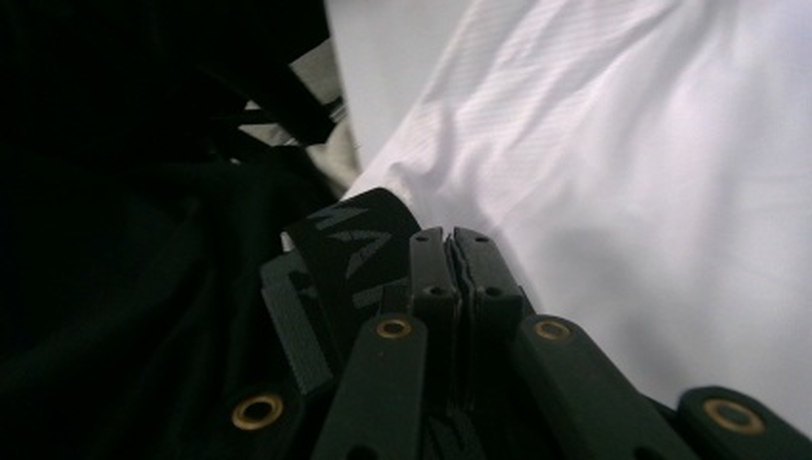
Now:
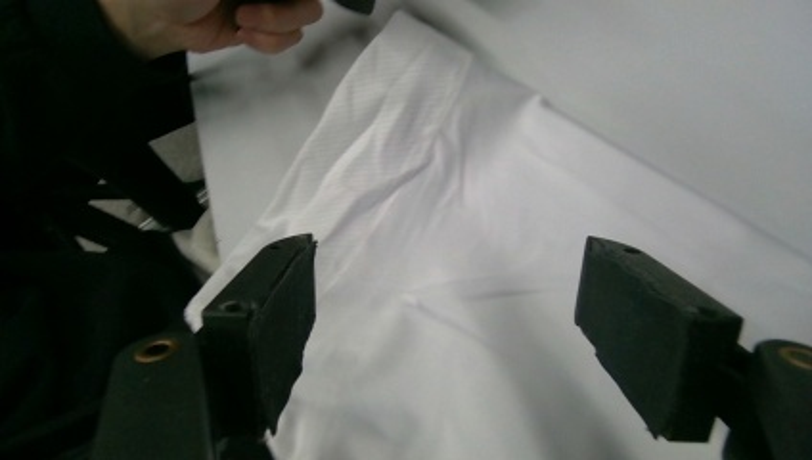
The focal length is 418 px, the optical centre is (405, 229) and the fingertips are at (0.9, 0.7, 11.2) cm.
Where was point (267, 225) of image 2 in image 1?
[420, 119]
